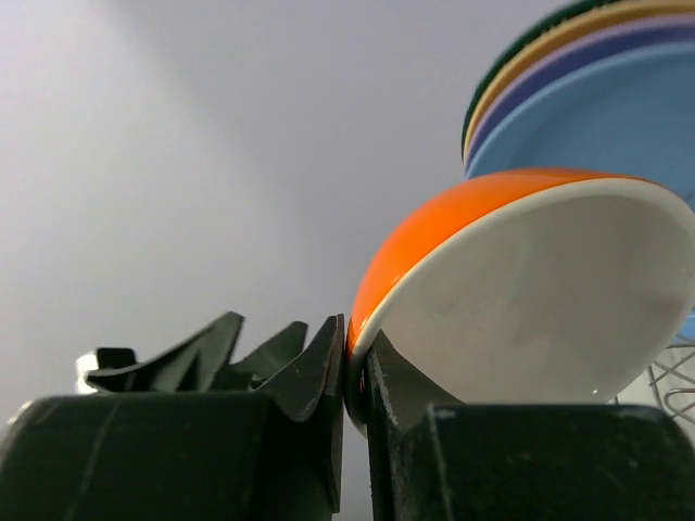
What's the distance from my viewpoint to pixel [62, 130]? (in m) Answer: roughly 0.572 m
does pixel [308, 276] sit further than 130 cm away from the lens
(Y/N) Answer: N
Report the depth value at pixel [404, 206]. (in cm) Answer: roughly 56.1 cm
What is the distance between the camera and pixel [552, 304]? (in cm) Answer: roughly 16.6 cm
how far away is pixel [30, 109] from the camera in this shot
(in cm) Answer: roughly 56.9 cm
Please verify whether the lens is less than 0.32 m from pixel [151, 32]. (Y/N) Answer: N
